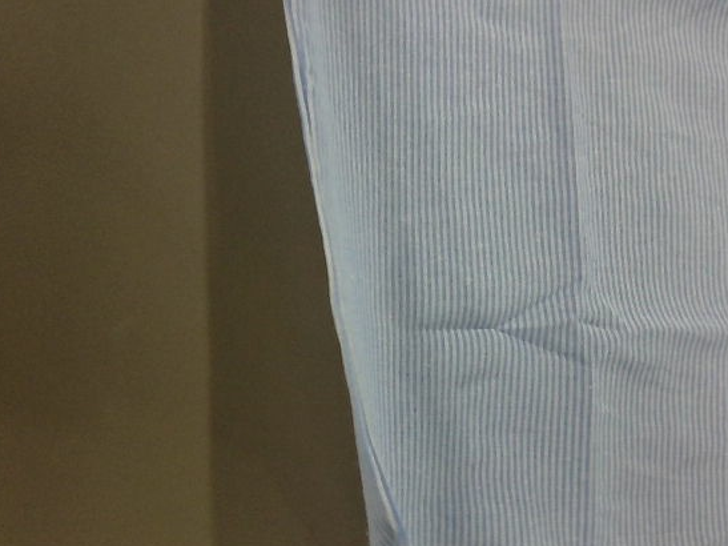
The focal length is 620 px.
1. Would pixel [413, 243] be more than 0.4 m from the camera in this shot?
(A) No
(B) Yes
(A) No
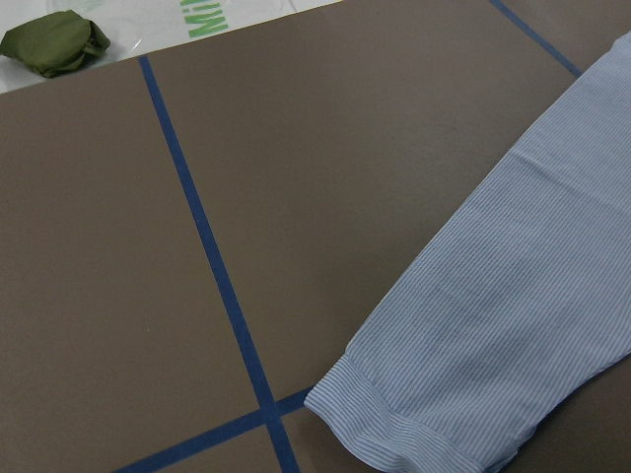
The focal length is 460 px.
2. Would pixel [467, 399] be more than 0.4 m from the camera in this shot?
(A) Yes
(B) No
(B) No
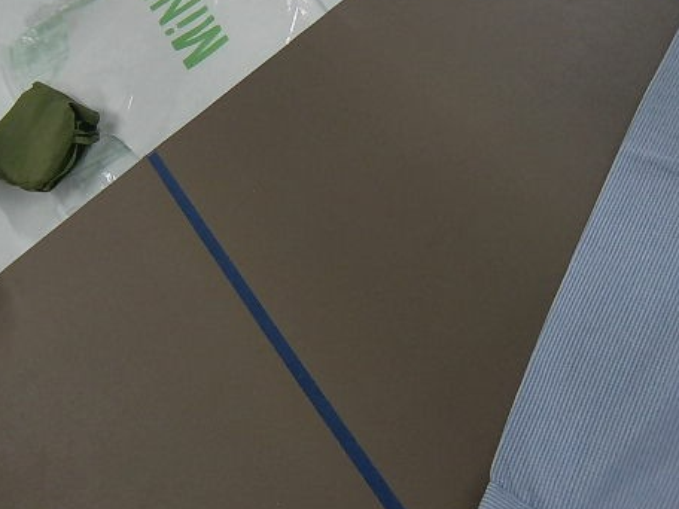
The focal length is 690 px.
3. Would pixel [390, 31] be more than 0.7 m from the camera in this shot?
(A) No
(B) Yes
(A) No
